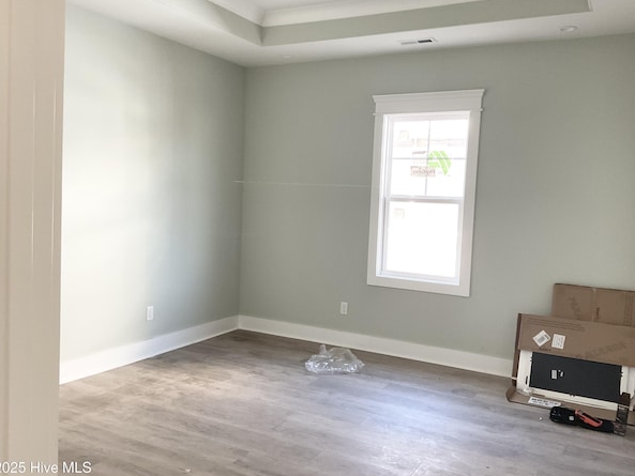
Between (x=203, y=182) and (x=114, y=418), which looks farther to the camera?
(x=203, y=182)

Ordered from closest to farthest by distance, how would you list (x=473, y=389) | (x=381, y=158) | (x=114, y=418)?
(x=114, y=418), (x=473, y=389), (x=381, y=158)

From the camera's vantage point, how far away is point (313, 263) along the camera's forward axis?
17.3 feet

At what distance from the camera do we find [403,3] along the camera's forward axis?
13.4ft

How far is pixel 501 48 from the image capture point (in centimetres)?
436

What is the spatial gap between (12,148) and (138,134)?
404cm

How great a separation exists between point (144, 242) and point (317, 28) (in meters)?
2.21

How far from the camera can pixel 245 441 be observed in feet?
10.3

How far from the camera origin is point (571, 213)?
4183 millimetres

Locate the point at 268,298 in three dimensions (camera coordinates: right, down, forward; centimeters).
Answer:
(-49, 60, 555)

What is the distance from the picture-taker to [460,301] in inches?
182

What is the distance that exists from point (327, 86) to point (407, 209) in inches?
53.1

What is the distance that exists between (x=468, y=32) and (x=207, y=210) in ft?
8.87

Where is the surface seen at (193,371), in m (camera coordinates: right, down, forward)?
(-0.95, 1.03, 4.32)

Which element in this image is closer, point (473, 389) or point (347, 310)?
point (473, 389)

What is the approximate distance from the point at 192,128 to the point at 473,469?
352cm

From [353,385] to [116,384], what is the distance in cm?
169

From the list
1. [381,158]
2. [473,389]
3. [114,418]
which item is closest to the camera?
[114,418]

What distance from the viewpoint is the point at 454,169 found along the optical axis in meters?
4.66

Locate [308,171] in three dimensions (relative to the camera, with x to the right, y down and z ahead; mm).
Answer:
(-80, -622, 5247)

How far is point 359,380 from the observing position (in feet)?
13.9

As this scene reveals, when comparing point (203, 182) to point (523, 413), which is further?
point (203, 182)

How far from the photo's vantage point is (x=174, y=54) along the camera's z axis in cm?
466
